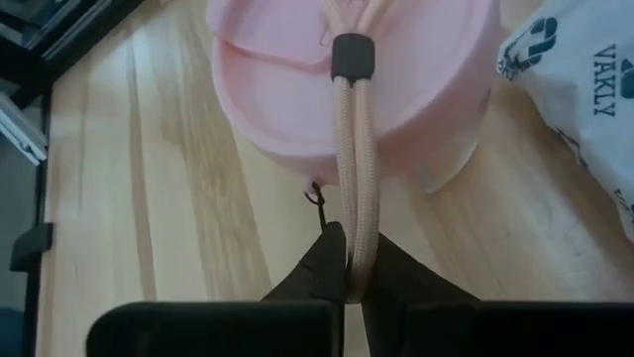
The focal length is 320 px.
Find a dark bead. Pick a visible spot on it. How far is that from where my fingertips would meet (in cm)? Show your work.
Where the fingertips would meet: pixel (350, 236), depth ≈ 10.9 cm
Dark bead: pixel (353, 55), depth ≈ 8.7 cm
Ahead = object depth - fingertip depth = 8.7 - 10.9 = -2.2 cm
Right of the fingertips ≈ -0.1 cm
Down from the fingertips ≈ -5.3 cm
Distance = √(ahead² + right² + down²) = √((-2.2)² + (-0.1)² + (-5.3)²) = 5.7 cm
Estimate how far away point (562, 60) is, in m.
0.116
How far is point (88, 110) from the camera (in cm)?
33.0
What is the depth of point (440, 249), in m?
0.146
